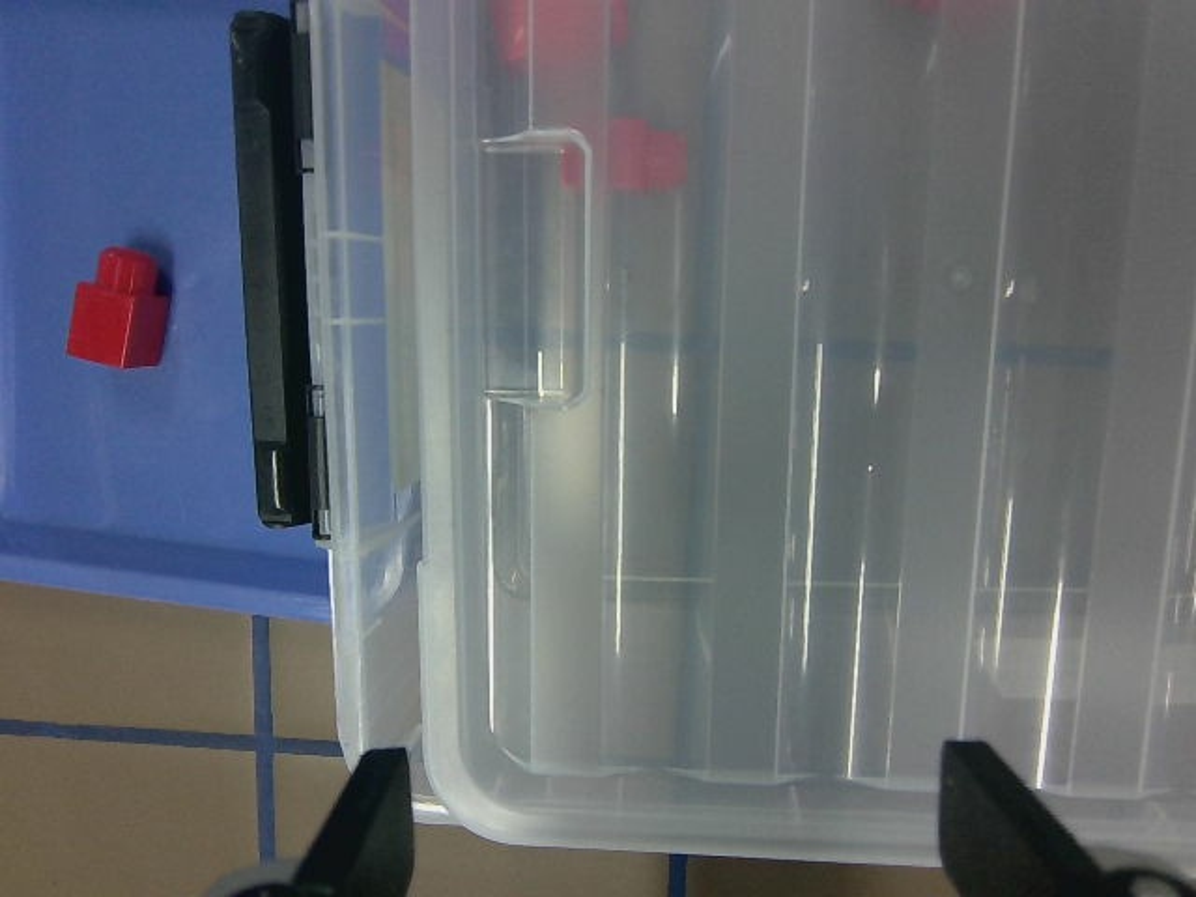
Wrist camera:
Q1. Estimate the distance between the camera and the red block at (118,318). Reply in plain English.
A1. 42.9 cm or so.

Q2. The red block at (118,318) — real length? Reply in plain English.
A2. Maybe 5.7 cm.

